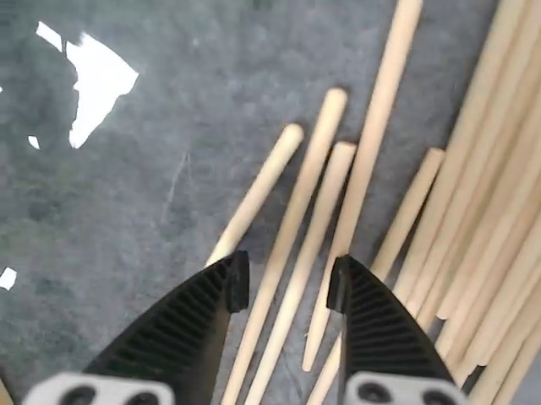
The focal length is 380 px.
| the spot at column 314, row 269 or the spot at column 524, row 152 farther away | spot at column 314, row 269 |
| the spot at column 462, row 248 distance from viewpoint (metres) | 0.12 |
| distance from the spot at column 462, row 248 to the spot at column 524, row 152 (metres) | 0.03 |
| camera-to-spot at column 407, row 180 distance (metres) | 0.11 |
| the spot at column 215, row 108 distance from lens (metres) | 0.10 |
| distance the spot at column 215, row 108 to the spot at column 460, row 33 (metres) | 0.06 |
